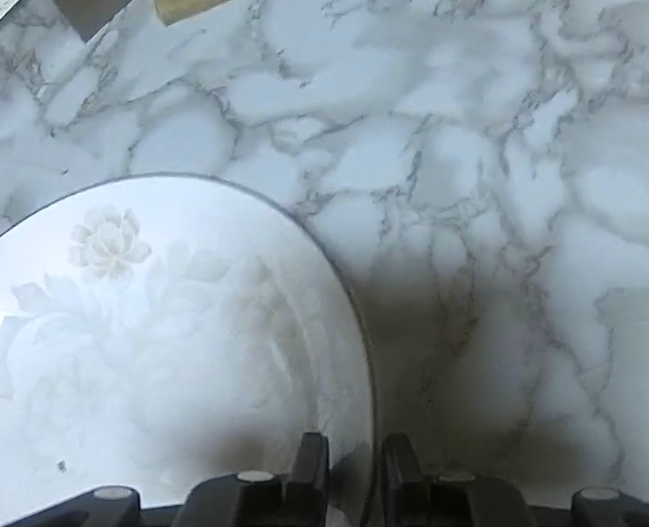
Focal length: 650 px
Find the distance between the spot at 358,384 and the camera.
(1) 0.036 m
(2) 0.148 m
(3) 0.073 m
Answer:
2
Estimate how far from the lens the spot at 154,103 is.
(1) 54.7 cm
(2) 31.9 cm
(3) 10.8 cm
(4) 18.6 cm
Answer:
2
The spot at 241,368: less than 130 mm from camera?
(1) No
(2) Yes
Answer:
1
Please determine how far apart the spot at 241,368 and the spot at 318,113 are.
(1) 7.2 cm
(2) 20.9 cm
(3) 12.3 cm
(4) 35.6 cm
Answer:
3
